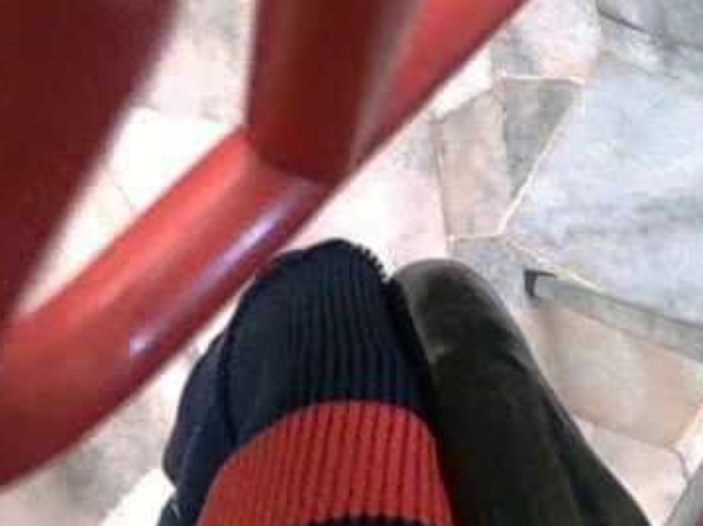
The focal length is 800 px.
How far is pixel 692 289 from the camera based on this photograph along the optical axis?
0.873 meters

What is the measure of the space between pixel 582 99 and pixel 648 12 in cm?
16.3

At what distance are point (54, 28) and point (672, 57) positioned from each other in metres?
1.039

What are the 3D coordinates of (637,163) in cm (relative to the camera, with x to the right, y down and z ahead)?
(30.9, -10.6, 93.0)

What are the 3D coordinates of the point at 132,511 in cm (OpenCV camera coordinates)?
(-19.1, 21.7, 66.9)

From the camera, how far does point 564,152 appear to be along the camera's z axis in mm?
921

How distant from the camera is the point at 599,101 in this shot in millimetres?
960

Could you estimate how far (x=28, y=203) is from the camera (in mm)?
80

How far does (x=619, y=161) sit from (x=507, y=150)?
0.409 ft

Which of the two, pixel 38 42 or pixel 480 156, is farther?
pixel 480 156

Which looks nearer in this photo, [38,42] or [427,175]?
[38,42]

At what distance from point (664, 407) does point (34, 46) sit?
82.9 cm

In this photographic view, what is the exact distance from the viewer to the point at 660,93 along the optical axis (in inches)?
38.50

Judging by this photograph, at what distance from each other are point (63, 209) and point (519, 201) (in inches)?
32.31

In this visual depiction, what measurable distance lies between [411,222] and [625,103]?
303 millimetres

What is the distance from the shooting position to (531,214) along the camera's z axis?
2.881ft

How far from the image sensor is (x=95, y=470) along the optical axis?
0.678m

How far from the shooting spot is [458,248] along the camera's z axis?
2.779 feet

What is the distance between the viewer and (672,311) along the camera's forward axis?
0.858 metres

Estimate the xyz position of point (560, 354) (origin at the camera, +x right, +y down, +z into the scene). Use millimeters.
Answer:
(204, 91, 814)
